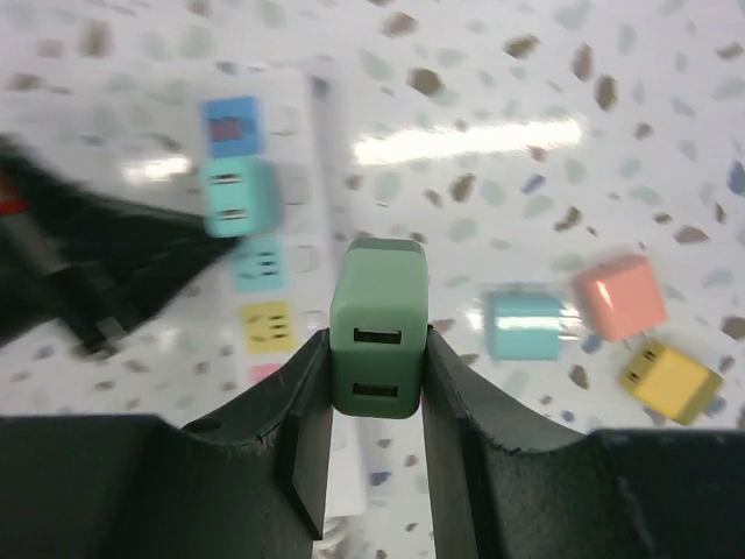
Depth-wise, the yellow plug at pixel x=660, y=377 or the teal plug at pixel x=378, y=305: which comes first? teal plug
Can I get the width of the teal plug at pixel x=378, y=305? Report lengths in centimetres. Leave out the unit. 2.5
Can I get the width of the yellow plug at pixel x=660, y=377? Report lengths in centimetres. Leave out the unit. 5.5
What is the longest dimension of the teal plug at pixel x=378, y=305? Report lengths in centimetres. Leave out the unit. 5.5
